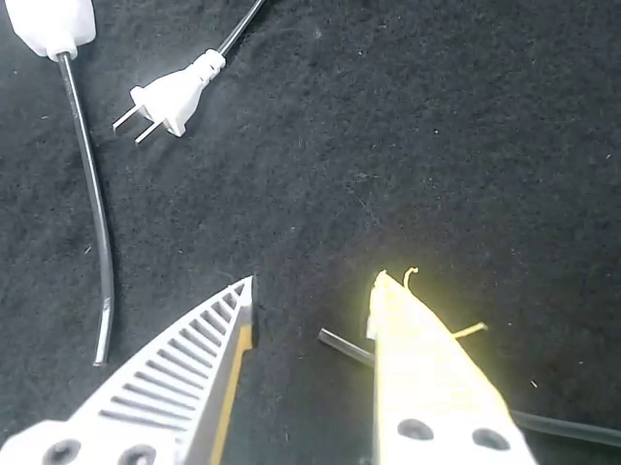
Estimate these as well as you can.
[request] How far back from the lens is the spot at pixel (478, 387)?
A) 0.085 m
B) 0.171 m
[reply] A
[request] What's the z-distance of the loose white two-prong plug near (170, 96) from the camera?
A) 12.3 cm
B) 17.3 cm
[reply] B
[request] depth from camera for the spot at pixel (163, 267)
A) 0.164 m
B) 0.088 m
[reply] A
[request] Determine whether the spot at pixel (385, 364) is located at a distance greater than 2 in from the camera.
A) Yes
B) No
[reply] A
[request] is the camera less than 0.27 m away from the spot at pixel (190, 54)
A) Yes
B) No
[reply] A
